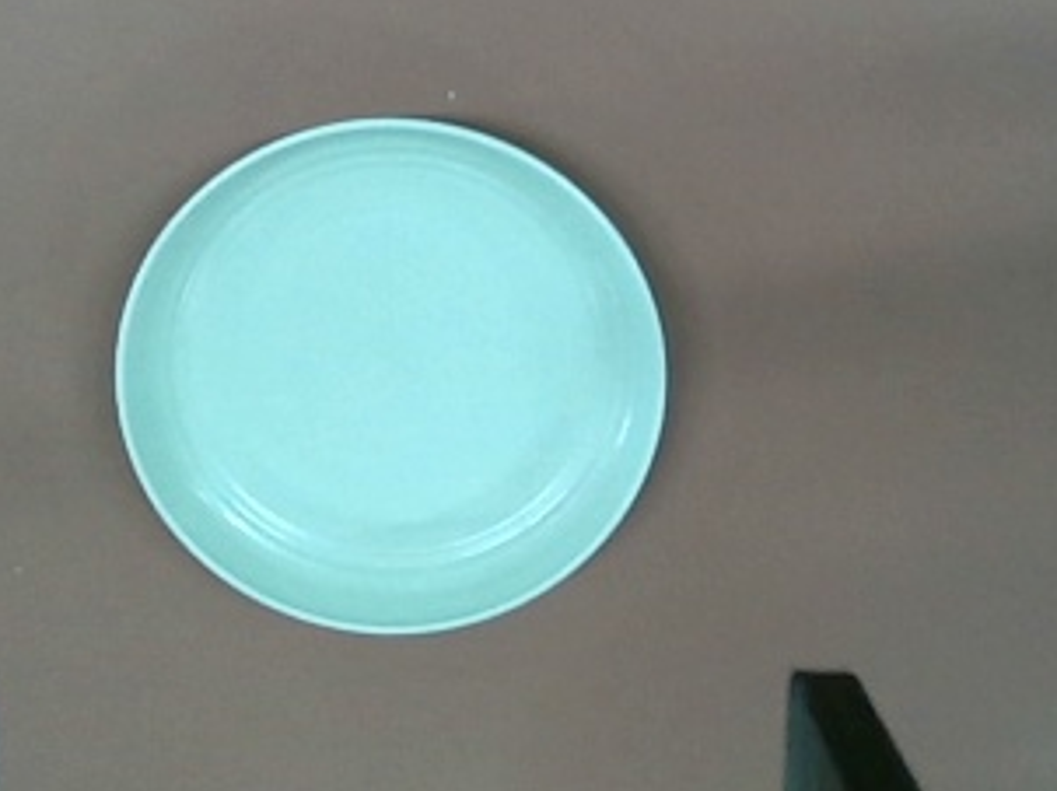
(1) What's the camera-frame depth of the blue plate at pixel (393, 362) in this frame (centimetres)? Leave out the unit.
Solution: 50.2
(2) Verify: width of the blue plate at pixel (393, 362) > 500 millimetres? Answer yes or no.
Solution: no
